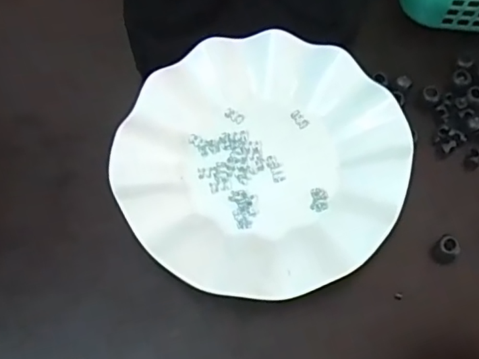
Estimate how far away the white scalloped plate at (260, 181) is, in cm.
35.6
